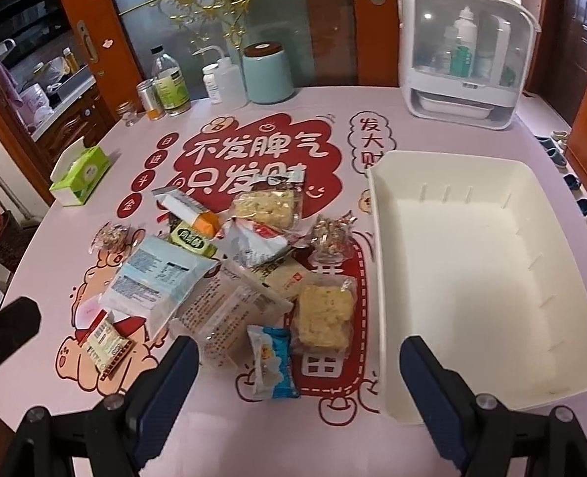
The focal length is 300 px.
Distance of the bin located at (x=487, y=287) from the lens? A rough figure will do.
=> About 0.31 m from the camera.
Which one is more distant from the lens: the blue packet located at (x=271, y=362) or the point at (x=498, y=466)?
=> I'd go with the blue packet located at (x=271, y=362).
camera to the point at (x=163, y=457) distance pls
A rough figure will do.
=> I'd say 0.25 m.
distance camera the point at (x=313, y=309)
A rough figure will do.
=> The camera is 0.31 m from the point at (x=313, y=309).
What's the distance between the blue packet located at (x=271, y=362) and the bin located at (x=487, y=287)? A rough figure will do.
=> roughly 0.27 m
The point at (x=297, y=75) is how far from the camera? A rough figure will do.
=> Roughly 0.71 m.
How far is the point at (x=322, y=359) from me, looking through this camera? A rough figure will do.
=> Looks like 0.30 m.
What's the distance from my viewpoint to the point at (x=73, y=75)? A rough figure will do.
=> About 1.20 m from the camera.
